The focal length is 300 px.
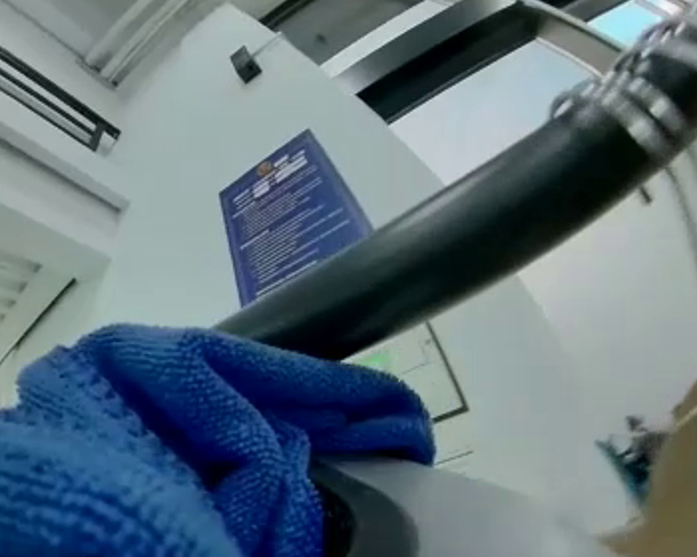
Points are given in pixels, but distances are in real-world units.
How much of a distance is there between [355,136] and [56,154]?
1.128 meters

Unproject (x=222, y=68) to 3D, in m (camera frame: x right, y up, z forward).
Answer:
(-0.515, 0.987, 1.141)

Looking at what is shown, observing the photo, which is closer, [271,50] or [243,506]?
[243,506]

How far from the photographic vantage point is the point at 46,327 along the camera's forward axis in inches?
39.06

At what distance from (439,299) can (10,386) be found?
2256 mm

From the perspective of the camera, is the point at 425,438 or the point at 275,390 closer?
the point at 275,390

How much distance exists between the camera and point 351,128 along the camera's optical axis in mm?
658

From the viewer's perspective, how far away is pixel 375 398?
0.096 m

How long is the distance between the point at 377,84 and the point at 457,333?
3.388 feet

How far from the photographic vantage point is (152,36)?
175.3cm

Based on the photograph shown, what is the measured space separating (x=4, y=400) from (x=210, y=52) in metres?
2.516

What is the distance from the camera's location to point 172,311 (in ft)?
2.182

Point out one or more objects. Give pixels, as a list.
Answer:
- pole [504,225]
- cloth [142,492]

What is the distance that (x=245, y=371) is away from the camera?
73 mm

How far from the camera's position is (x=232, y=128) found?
872 mm

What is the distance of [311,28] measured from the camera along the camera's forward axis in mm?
1910

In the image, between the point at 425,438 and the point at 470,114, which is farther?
the point at 470,114

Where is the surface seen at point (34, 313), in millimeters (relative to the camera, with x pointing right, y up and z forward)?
(-1636, -194, 1027)
